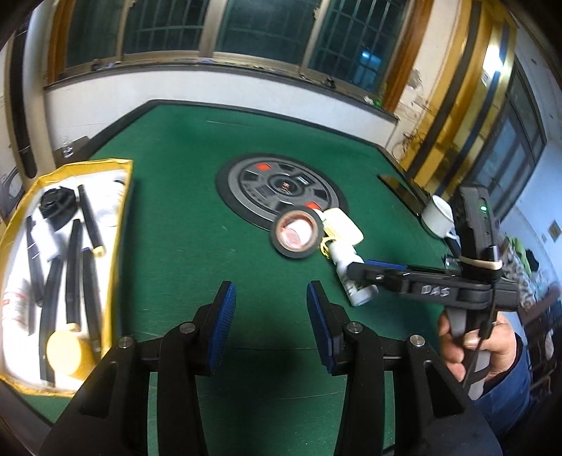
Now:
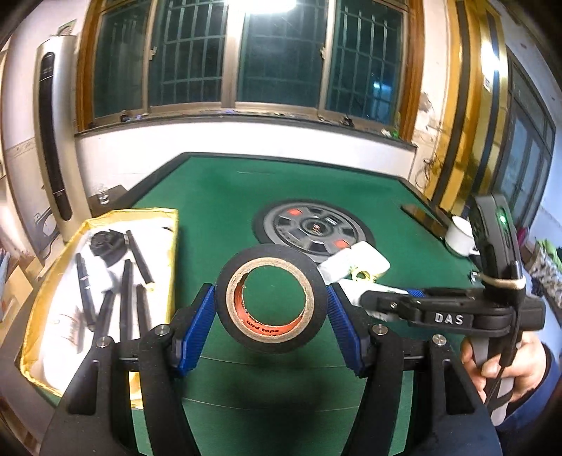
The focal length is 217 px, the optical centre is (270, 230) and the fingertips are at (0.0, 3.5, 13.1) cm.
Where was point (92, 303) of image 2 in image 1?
[42, 275]
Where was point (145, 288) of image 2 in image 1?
[93, 252]
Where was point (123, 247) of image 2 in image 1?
[74, 205]
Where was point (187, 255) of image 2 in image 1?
[141, 212]
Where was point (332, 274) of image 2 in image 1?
[300, 237]
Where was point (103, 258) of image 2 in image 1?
[51, 220]
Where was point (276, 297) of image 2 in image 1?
[236, 262]
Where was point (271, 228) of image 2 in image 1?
[235, 183]
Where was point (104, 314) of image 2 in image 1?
[51, 286]
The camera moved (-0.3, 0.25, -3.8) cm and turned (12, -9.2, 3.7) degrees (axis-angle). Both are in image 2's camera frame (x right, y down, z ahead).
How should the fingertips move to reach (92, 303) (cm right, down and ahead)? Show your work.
In image 1: (42, 275)
Lens distortion: too large to triangulate
Estimated depth ≈ 19.4 cm
Right of the camera ≈ -22.7 cm
Down from the camera ≈ 9.4 cm
From the fingertips = (right, down, depth) - fingertips = (-22.7, 9.4, 19.4) - (0.0, 3.5, 13.1) = (-22.7, 5.9, 6.3) cm
If I closed now, would that point be between the fingertips? no
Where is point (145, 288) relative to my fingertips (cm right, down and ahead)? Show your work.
In image 1: (93, 252)
Lens distortion: too large to triangulate
Estimated depth ≈ 23.4 cm
Right of the camera ≈ -15.9 cm
Down from the camera ≈ 7.3 cm
From the fingertips = (right, down, depth) - fingertips = (-15.9, 7.3, 23.4) - (0.0, 3.5, 13.1) = (-15.9, 3.8, 10.3) cm
If I closed now, would that point be between the fingertips? no
